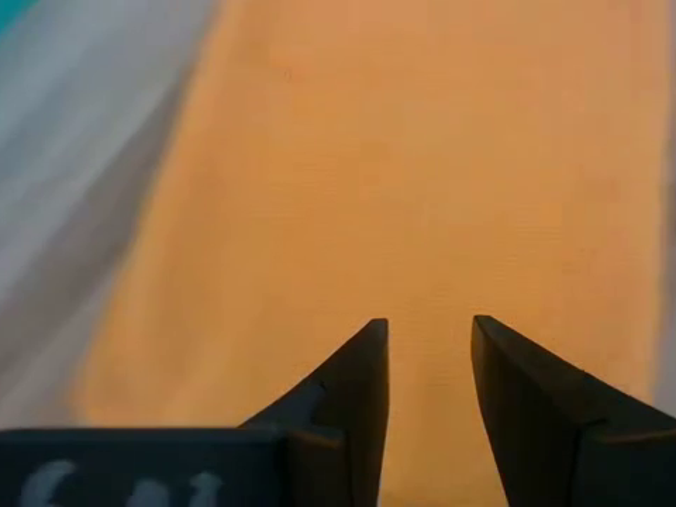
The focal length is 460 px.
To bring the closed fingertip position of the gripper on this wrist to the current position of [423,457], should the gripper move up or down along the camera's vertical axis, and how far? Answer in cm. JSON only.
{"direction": "down", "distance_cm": 4.5}

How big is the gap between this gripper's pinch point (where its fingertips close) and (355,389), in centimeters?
4.3

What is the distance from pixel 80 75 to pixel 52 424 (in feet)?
0.491

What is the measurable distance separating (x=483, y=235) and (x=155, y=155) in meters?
0.138

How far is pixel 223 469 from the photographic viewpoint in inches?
1.43

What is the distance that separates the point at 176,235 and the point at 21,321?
6.9cm

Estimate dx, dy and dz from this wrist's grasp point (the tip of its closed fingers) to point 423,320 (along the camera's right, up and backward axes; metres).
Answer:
(0.008, -0.003, -0.047)

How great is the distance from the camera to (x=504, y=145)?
0.557ft

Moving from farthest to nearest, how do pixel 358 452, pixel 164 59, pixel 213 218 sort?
pixel 164 59, pixel 213 218, pixel 358 452

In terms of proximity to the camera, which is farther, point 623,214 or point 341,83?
point 341,83

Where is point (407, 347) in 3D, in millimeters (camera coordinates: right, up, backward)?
(24, -32, -153)

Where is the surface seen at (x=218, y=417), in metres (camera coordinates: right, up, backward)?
(-0.040, -0.056, -0.158)

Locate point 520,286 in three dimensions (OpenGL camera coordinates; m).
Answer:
(0.064, -0.012, -0.153)

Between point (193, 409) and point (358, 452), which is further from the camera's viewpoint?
point (193, 409)

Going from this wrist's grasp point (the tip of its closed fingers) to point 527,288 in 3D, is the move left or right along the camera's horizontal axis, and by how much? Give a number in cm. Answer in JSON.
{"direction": "right", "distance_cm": 4.4}

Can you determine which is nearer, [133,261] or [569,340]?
[569,340]

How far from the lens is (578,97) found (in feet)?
0.555

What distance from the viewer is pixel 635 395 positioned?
0.137 meters

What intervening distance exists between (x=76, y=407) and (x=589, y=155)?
0.686 ft

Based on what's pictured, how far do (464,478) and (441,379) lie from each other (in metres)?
0.031

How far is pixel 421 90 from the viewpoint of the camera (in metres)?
0.182

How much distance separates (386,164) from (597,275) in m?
0.087

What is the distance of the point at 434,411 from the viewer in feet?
0.481

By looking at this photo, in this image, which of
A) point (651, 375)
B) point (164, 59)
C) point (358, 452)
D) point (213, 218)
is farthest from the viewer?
point (164, 59)

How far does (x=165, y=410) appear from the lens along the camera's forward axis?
0.534ft

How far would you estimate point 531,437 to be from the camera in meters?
0.068

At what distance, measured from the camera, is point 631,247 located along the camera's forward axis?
150 millimetres
